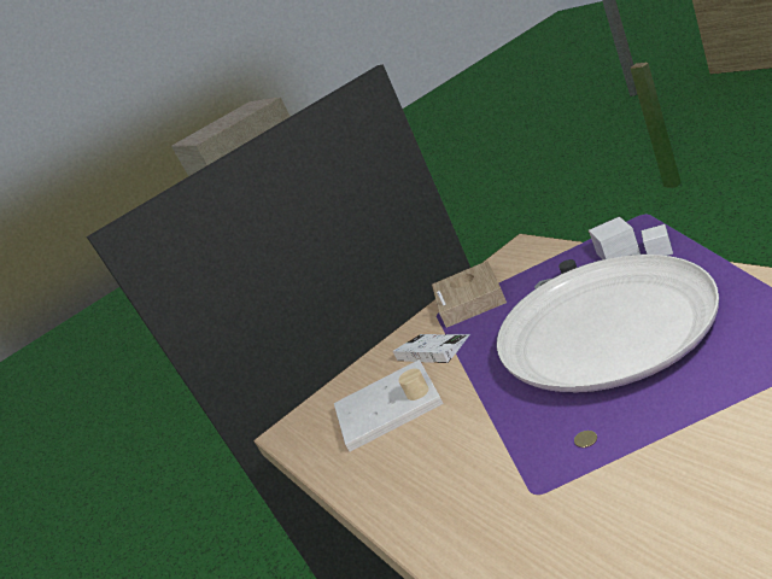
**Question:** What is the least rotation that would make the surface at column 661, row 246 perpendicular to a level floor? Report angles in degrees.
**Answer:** 0°

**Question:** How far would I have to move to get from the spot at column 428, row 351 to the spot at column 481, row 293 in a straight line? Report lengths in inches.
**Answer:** 5 inches

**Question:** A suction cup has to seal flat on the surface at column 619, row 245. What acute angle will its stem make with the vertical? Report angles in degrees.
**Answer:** 90°

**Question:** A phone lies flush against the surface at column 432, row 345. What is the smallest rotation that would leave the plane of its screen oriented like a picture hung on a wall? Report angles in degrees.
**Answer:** 74°

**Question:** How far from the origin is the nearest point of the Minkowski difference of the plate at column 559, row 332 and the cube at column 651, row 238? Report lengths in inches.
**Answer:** 1 inch

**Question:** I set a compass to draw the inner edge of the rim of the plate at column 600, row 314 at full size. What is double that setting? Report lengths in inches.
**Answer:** 10 inches

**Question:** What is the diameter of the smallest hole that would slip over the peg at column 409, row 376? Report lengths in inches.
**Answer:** 1 inch

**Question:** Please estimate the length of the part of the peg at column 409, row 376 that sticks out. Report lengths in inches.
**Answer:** 1 inch

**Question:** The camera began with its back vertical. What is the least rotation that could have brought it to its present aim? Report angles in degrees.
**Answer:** 24°

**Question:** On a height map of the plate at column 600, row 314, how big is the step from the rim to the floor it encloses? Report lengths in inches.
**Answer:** 1 inch

